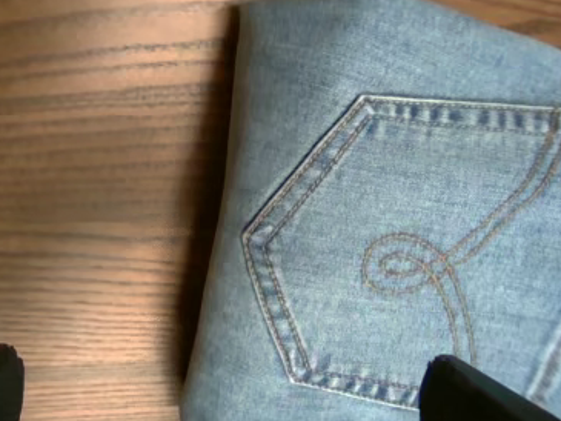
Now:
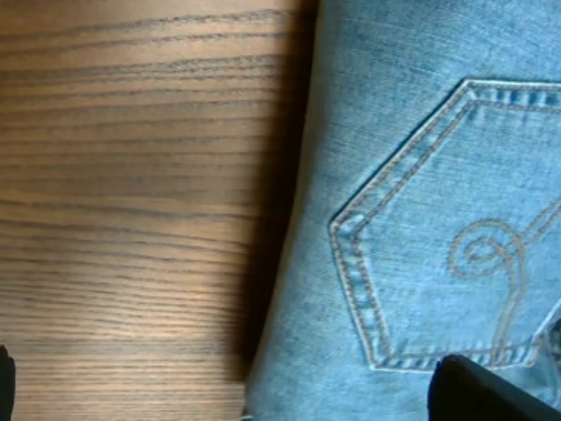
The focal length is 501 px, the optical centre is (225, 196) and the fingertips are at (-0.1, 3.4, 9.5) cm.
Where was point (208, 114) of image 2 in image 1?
[160, 140]
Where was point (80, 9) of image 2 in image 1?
[30, 40]
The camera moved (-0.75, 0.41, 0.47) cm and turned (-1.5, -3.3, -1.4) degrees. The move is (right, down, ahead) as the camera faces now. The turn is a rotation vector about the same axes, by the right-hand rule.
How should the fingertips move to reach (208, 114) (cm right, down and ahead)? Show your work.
In image 1: (160, 140)
Lens distortion: small
Without the rotation = (160, 140) rotated by (1.5, 3.3, 1.4) degrees = (191, 126)
Disparity in x = 191 - 208 = -17 px
Pixels from centre = 191 - 225 = -34 px
Depth = (focal length · move right - pixels from centre · move ahead) / disparity = (501 · (-0.75) - (-34) · 0.47) / (-17) = (-375.75 - (-15.98)) / (-17) = -359.77 / (-17) = 21.2 cm
Right of the camera = (x - centre x) · depth / focal length = (208 - 225) · 21.2 / 501 = -0.7 cm
Down from the camera = (y - centre y) · depth / focal length = (114 - 196) · 21.2 / 501 = -3.5 cm
From the fingertips = (right, down, depth) - fingertips = (-0.7, -3.5, 21.2) - (-0.1, 3.4, 9.5) = (-0.6, -6.9, 11.7) cm
Is that point where the fingertips would close? no
